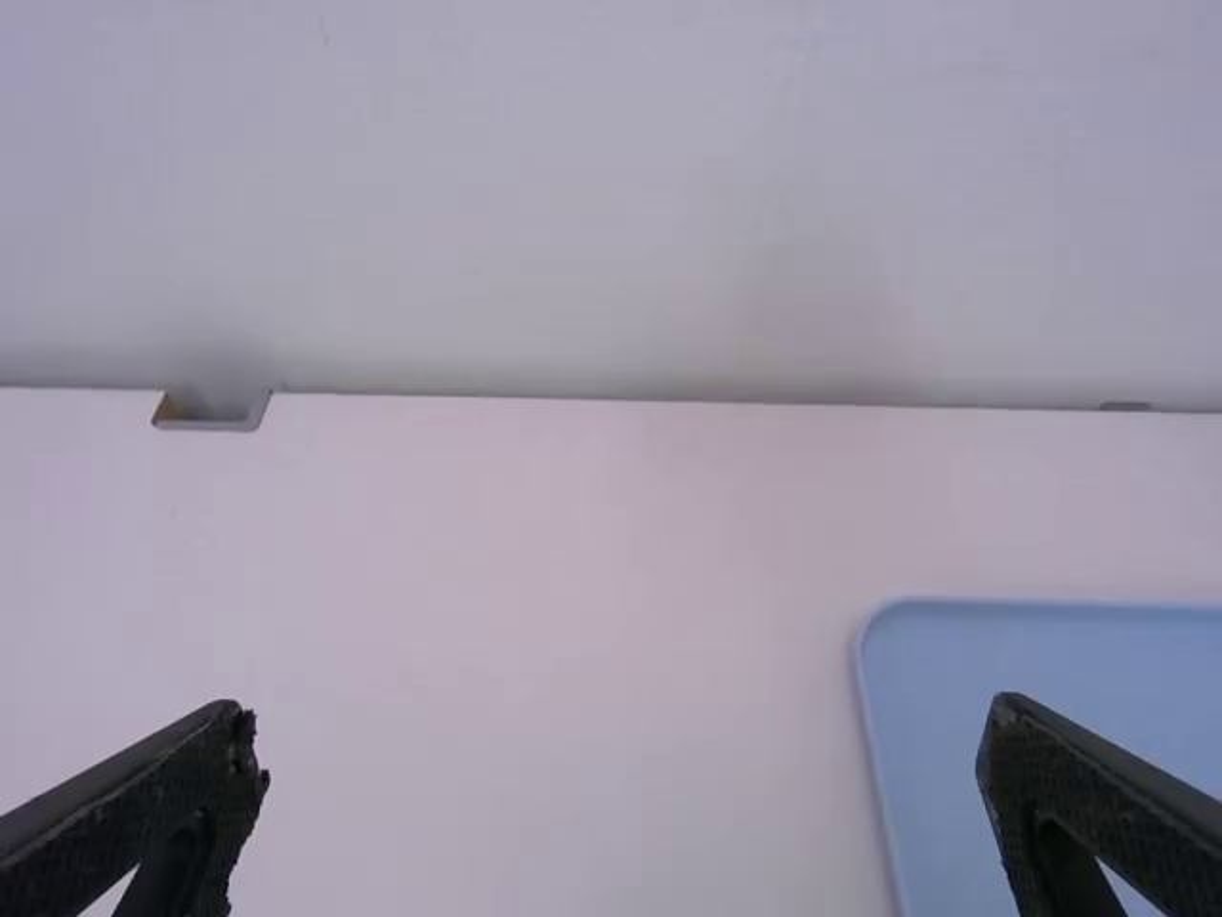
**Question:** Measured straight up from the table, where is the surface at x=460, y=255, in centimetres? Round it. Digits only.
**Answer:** 9

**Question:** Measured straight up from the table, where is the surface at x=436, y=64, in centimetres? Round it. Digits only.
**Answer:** 19

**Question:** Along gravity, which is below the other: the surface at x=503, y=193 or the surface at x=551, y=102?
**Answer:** surface at x=503, y=193

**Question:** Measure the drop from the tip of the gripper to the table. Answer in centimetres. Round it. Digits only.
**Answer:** 24

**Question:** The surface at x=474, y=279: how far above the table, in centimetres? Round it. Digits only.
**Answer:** 7

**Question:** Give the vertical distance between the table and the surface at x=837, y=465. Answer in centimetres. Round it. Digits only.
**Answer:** 0

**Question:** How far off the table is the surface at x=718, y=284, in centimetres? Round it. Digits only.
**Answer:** 7

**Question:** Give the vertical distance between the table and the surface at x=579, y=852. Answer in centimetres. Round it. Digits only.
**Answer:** 0

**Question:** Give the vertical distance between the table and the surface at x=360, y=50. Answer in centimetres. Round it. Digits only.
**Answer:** 19

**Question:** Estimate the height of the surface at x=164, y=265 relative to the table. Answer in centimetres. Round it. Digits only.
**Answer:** 7

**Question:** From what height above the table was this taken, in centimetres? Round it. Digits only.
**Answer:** 34

